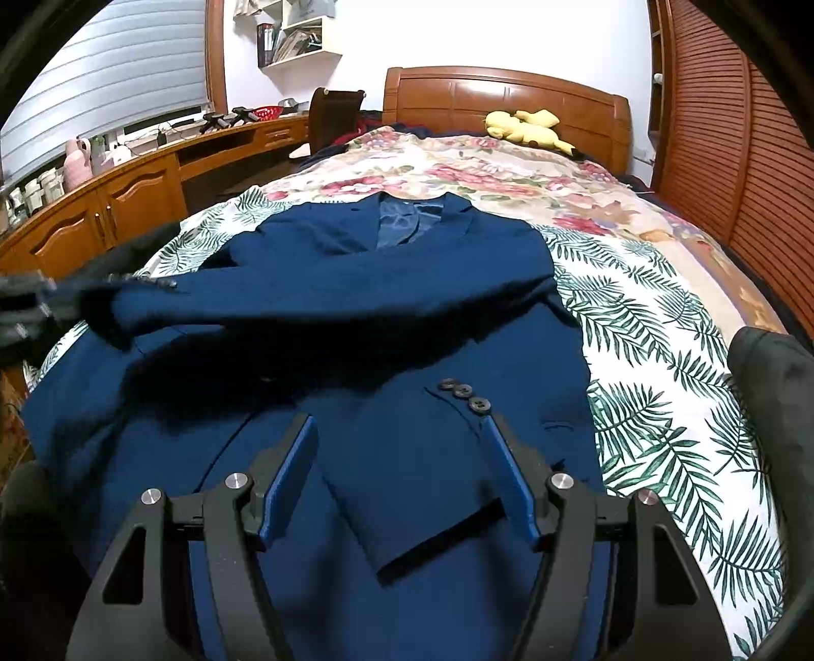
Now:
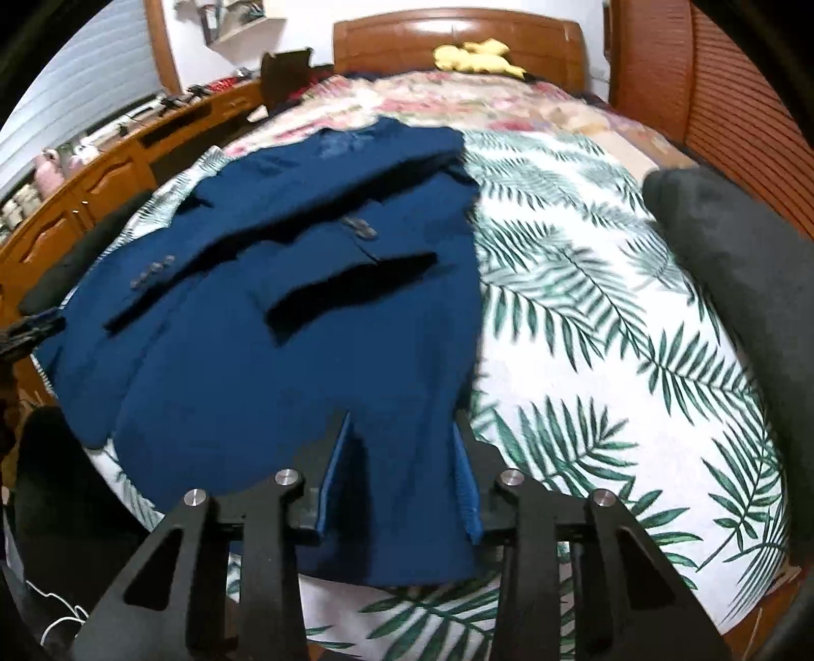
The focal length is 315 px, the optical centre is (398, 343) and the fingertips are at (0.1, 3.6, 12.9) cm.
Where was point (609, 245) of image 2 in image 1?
[698, 418]
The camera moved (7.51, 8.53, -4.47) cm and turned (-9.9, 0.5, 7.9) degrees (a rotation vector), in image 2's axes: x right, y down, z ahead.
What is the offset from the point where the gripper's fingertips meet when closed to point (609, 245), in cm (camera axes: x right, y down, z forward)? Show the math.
Match in image 1: (698, 418)
Lens distortion: too large to triangulate
Depth by eye ≈ 22.6 cm
Right of the camera ≈ 18.9 cm
Down from the camera ≈ -8.8 cm
Offset = (right, down, depth) − fingertips = (18.9, -8.8, 22.6) − (0.1, 3.6, 12.9) = (18.8, -12.4, 9.7) cm
Between the fingers? no
